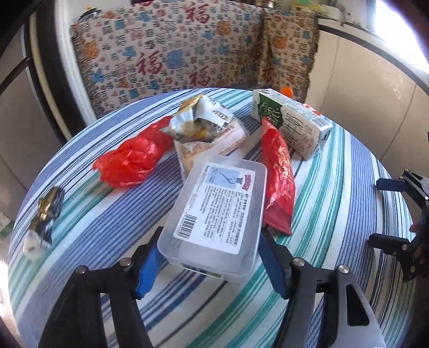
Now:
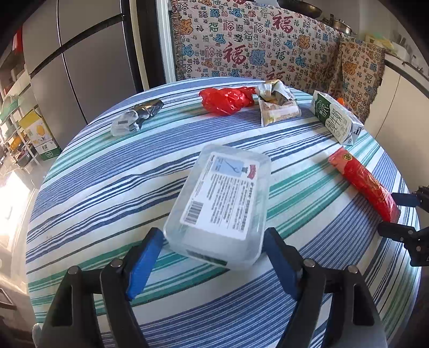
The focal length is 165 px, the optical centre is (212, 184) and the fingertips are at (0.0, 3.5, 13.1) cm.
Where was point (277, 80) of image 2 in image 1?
[199, 95]
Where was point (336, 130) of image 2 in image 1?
[296, 142]
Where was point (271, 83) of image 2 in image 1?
[190, 106]
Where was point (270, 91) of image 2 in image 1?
[192, 121]
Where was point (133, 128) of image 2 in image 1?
[45, 246]
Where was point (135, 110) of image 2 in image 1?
[34, 229]
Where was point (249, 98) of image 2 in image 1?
[162, 144]
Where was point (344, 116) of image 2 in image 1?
[307, 122]
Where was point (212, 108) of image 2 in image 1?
[115, 185]
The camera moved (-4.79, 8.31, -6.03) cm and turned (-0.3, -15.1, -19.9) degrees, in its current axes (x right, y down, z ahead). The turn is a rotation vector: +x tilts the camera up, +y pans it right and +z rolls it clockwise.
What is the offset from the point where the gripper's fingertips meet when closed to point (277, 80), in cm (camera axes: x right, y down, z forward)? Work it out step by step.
Same point in image 1: (199, 95)
Lens distortion: too large to triangulate
Depth ≈ 21.6 cm
Right of the camera ≈ 10.7 cm
Down from the camera ≈ -17.1 cm
From the fingertips = (right, down, depth) - fingertips = (10.7, -17.1, 21.6) - (0.0, 3.5, 13.1) = (10.7, -20.6, 8.5) cm
Would closing now pinch that exact spot? no
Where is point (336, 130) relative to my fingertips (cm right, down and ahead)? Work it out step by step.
Same point in image 1: (296, 142)
Lens distortion: too large to triangulate
Depth ≈ 20.4 cm
Right of the camera ≈ 20.5 cm
Down from the camera ≈ -8.9 cm
From the fingertips = (right, down, depth) - fingertips = (20.5, -8.9, 20.4) - (0.0, 3.5, 13.1) = (20.5, -12.4, 7.3) cm
Would closing now pinch that exact spot? no
